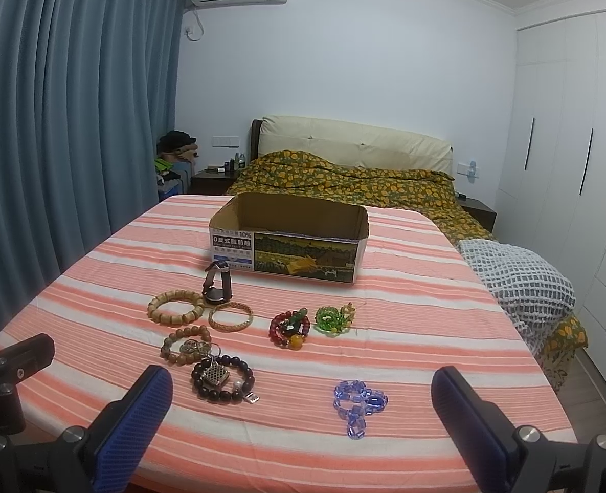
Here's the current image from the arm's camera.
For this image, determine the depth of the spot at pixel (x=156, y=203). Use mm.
1947 mm
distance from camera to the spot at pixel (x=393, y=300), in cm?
48.4 cm
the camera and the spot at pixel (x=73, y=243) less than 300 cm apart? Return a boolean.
true
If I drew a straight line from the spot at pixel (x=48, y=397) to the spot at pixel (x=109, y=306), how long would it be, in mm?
188 mm
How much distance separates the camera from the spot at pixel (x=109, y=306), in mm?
414 mm
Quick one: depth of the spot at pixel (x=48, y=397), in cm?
24.2 cm
